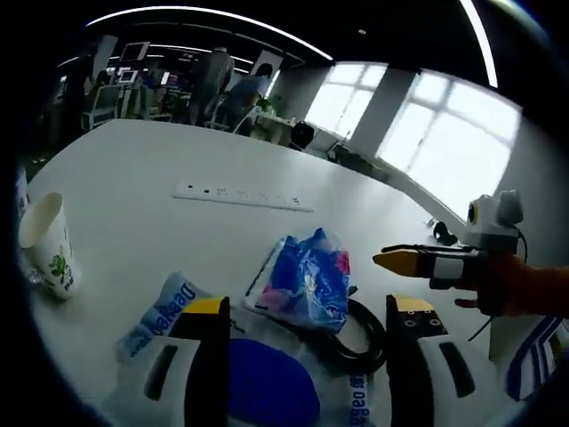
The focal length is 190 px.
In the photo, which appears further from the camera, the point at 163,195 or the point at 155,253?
the point at 163,195

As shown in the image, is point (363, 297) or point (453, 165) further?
point (453, 165)

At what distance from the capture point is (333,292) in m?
0.198

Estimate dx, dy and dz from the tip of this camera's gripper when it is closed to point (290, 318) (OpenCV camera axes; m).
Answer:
(-0.009, 0.041, 0.032)

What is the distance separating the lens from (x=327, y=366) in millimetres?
137

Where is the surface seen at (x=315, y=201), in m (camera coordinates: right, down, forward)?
(0.031, -0.044, 0.470)

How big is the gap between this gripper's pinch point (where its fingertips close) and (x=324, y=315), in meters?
0.055

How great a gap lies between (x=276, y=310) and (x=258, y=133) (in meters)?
4.807

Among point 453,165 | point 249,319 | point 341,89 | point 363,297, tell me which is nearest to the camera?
point 249,319

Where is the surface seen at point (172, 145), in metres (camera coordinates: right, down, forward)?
(-0.368, -0.208, 0.409)

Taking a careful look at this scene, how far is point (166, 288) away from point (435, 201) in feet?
8.018

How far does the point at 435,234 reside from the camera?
32.21 inches

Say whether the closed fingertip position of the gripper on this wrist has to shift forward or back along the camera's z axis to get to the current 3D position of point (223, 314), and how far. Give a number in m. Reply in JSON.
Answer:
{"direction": "back", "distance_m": 0.035}

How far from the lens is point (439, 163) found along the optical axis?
1826mm

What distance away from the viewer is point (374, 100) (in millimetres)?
2558

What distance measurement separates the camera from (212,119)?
83.71 inches

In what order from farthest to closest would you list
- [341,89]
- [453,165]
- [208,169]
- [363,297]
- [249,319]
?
[341,89] > [453,165] > [208,169] > [363,297] > [249,319]

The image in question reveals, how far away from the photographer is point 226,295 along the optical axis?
170 mm

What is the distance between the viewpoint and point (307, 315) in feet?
0.500

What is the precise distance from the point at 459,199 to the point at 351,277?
221.8cm

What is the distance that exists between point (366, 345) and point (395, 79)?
346.4 cm

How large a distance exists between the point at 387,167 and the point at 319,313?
268.0 cm

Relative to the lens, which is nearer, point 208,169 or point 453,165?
point 208,169

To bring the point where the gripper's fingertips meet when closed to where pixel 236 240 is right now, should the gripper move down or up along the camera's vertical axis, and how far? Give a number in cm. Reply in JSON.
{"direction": "up", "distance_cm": 2.1}

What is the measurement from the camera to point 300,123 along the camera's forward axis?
2232 millimetres

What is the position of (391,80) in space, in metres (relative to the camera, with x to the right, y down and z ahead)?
(1.472, -2.298, 2.238)

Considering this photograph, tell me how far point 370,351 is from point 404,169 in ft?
8.573
